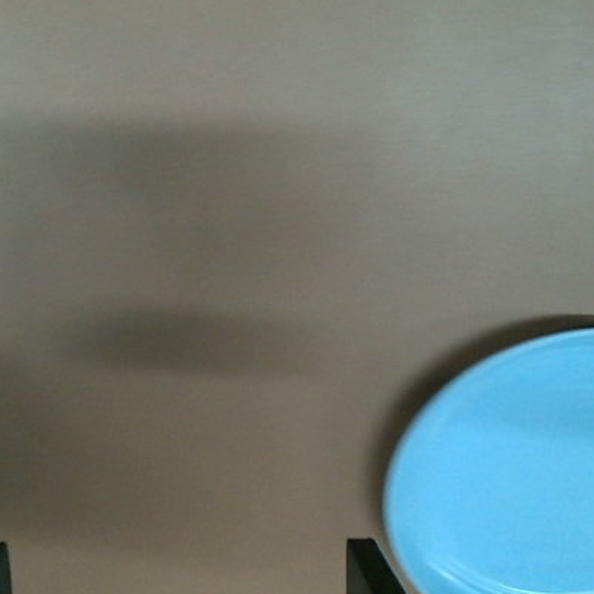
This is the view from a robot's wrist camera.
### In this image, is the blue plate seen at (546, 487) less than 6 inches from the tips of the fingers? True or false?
False.

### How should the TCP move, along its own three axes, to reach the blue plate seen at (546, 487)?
Right by 7.6 inches, then down by 1.5 inches, then forward by 5.6 inches.

